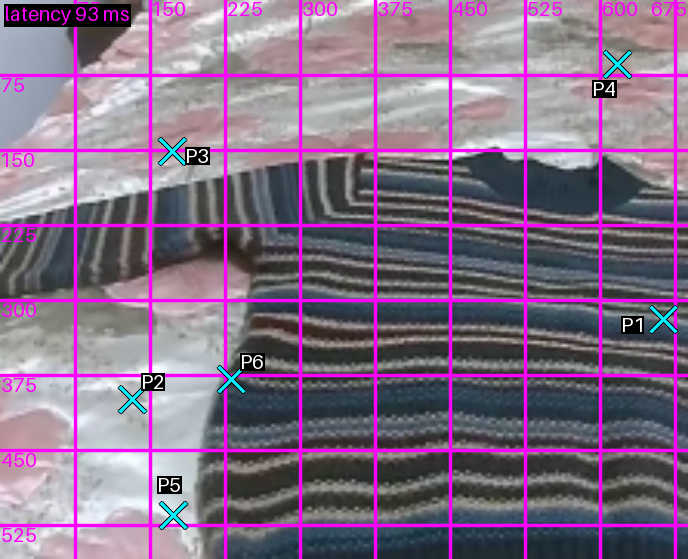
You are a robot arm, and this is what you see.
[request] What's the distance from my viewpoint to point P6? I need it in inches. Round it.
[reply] 17 in
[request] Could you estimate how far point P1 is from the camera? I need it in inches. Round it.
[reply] 19 in
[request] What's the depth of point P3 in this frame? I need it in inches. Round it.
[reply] 30 in
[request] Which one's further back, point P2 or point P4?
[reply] point P4
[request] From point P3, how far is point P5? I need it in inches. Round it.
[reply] 20 in
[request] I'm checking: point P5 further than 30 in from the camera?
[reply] nope
